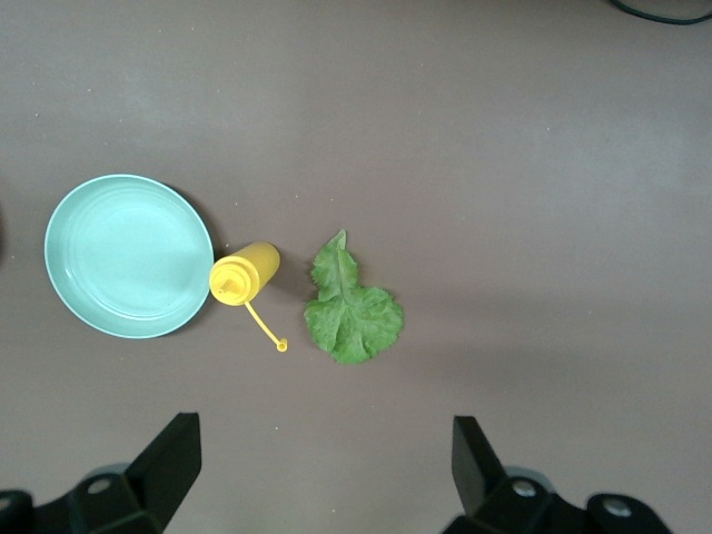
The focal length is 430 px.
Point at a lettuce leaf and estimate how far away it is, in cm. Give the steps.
Position in the image: (350, 313)
Edges: (312, 264), (378, 353)
Size in pixels = √((378 − 312)² + (353 − 264)²) = 111 px
Actual size ≈ 14.5 cm
Depth = focal length × actual size / size in pixels = 430 × 14.5 / 111 = 56.2 cm
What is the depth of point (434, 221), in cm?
53.6
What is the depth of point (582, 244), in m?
0.55
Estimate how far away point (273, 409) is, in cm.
57.9
